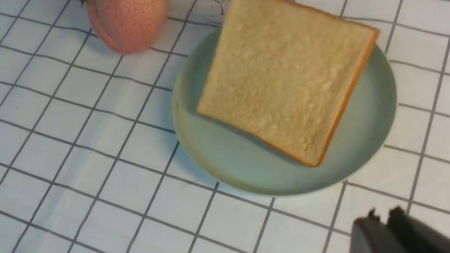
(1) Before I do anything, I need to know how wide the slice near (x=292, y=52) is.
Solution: 4.6 inches.
